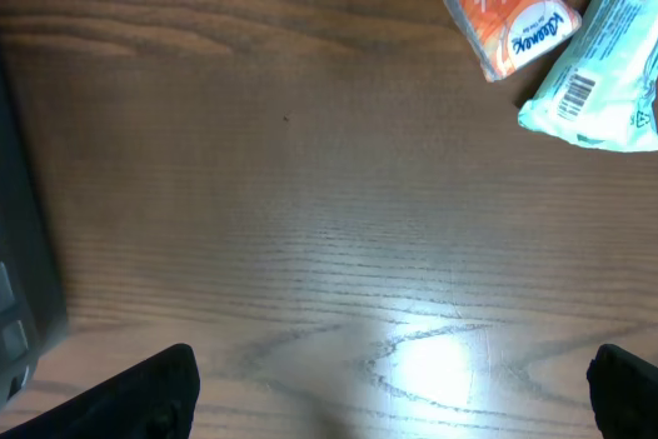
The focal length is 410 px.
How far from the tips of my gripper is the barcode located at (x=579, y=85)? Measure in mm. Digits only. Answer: 192
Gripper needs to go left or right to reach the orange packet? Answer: right
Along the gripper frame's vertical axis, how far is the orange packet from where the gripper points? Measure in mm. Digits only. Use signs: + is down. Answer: -72
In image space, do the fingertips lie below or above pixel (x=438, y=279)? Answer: below
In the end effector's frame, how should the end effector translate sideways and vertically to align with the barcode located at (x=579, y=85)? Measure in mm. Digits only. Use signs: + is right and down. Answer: [102, -45]
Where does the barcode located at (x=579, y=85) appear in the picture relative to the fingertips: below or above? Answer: above
